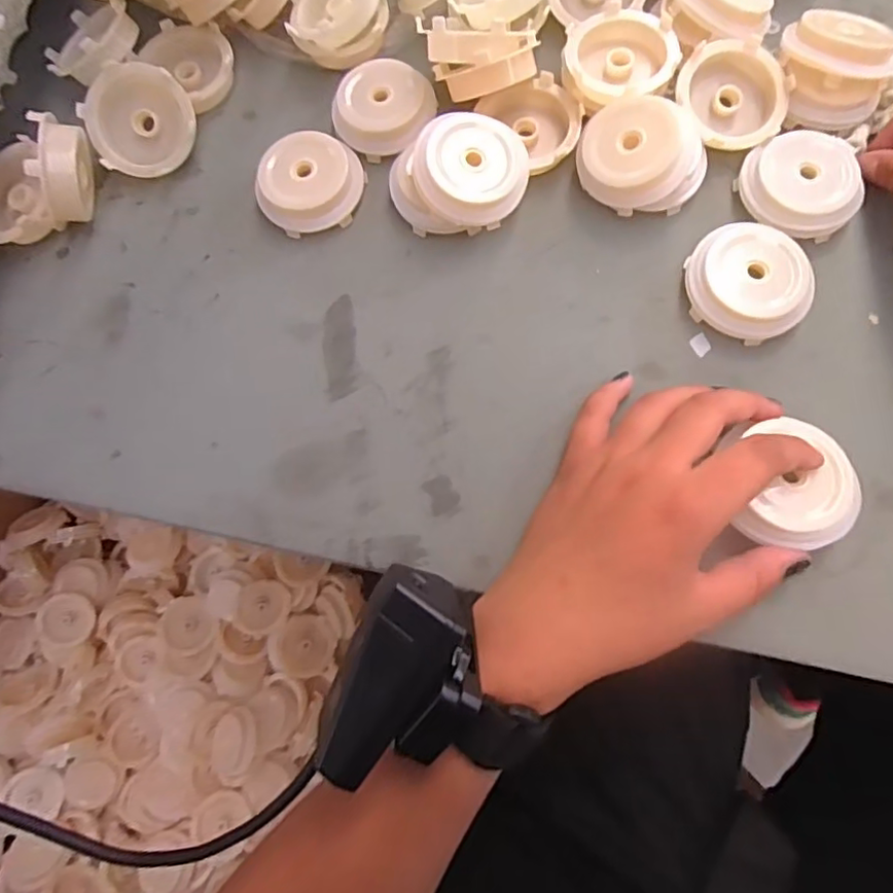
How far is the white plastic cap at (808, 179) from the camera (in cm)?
31.0
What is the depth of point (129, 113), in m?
0.327
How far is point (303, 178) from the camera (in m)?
0.317
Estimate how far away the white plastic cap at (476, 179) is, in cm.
31.0
